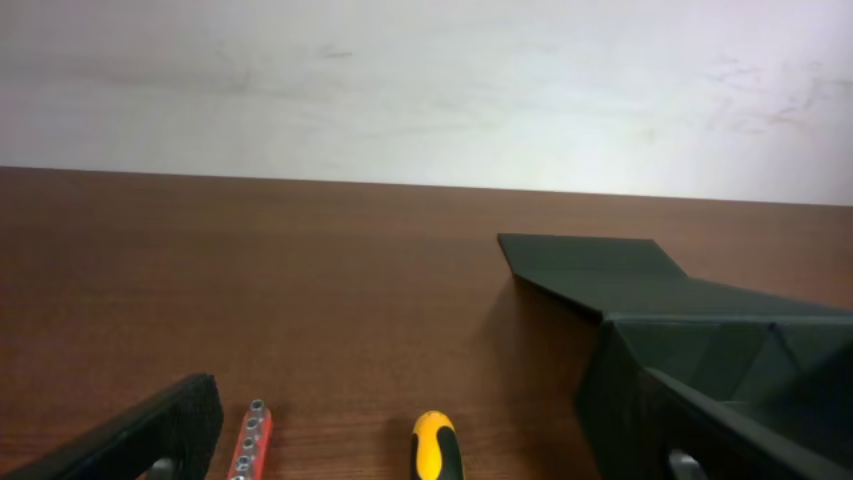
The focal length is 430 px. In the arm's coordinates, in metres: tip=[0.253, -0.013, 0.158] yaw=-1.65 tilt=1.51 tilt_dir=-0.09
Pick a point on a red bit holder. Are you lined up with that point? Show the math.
Red bit holder: pixel (253, 442)
Going straight down, the gripper lands: below the image
Offset right in the image ≈ -0.085 m
Offset up in the image ≈ 0.092 m
Image right, in the arm's axes = (cos(yaw), sin(yaw)) = (cos(-1.65), sin(-1.65)) = (-0.079, -0.997)
Image up, in the arm's axes = (-sin(yaw), cos(yaw)) = (0.997, -0.079)
Move = offset right * image right + offset up * image up = -0.085 * (-0.079, -0.997) + 0.092 * (0.997, -0.079) = (0.098, 0.077) m
Target = tip + move = (0.253, -0.013) + (0.098, 0.077) = (0.351, 0.064) m
Distance to move = sqrt(0.098^2 + 0.077^2) = 0.125 m
Lined up (within 0.02 m)? 0.125 >= 0.02, so no
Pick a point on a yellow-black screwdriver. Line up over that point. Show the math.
Yellow-black screwdriver: pixel (436, 454)
Going straight down, the gripper lands: below the image
Offset right in the image ≈ 0.020 m
Offset up in the image ≈ 0.081 m
Image right, in the arm's axes = (cos(yaw), sin(yaw)) = (cos(-1.65), sin(-1.65)) = (-0.079, -0.997)
Image up, in the arm's axes = (-sin(yaw), cos(yaw)) = (0.997, -0.079)
Move = offset right * image right + offset up * image up = 0.020 * (-0.079, -0.997) + 0.081 * (0.997, -0.079) = (0.079, -0.026) m
Target = tip + move = (0.253, -0.013) + (0.079, -0.026) = (0.332, -0.039) m
Distance to move = sqrt(0.079^2 + (-0.026)^2) = 0.083 m
Lined up to begin with (within 0.02 m)? 0.083 >= 0.02, so no
